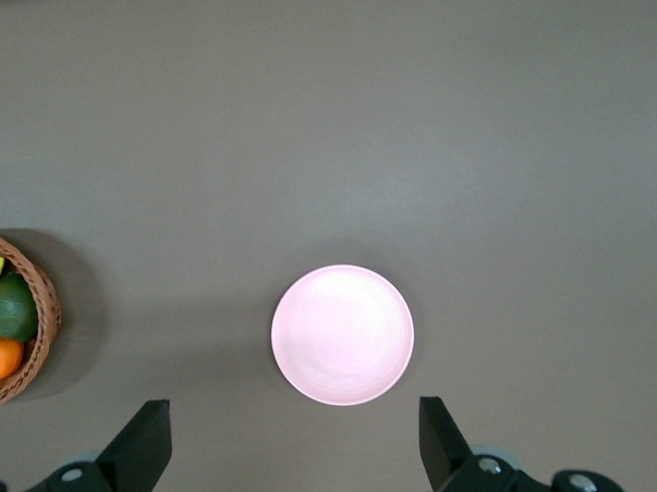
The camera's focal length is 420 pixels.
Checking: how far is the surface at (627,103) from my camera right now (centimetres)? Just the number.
59.9

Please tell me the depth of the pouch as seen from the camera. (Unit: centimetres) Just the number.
No pouch in this image

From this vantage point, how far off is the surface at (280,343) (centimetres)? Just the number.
58.8

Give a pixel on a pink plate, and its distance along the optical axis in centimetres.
(343,333), 59.9 cm

